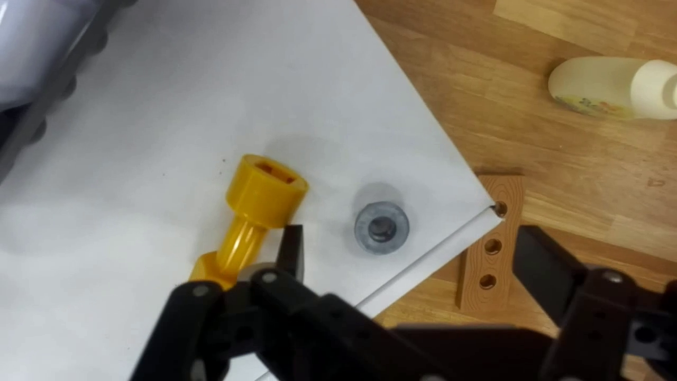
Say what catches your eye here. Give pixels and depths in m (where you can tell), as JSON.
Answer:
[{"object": "reddish-brown wooden block", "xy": [490, 263], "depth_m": 0.313}, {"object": "small grey ring-shaped nut", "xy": [382, 227]}]

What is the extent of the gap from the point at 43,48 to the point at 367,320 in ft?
0.382

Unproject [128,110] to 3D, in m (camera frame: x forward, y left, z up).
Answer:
(0.159, 0.086, 0.034)

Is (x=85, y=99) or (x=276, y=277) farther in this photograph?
(x=85, y=99)

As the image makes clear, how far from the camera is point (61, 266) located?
0.176m

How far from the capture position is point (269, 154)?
0.557ft

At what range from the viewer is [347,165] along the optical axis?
17.4 cm

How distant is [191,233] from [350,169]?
7.8 cm

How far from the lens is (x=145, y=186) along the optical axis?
170 mm

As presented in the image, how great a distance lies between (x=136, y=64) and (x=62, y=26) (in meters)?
0.044

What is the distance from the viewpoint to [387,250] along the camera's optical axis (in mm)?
182

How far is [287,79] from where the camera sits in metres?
0.162

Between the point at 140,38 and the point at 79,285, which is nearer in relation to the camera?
the point at 140,38

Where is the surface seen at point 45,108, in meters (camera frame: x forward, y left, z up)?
(0.123, 0.093, 0.027)

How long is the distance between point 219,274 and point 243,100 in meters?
0.074

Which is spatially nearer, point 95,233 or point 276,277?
point 276,277

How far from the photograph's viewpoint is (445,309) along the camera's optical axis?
328 millimetres

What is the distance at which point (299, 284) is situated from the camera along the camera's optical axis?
11.2 cm
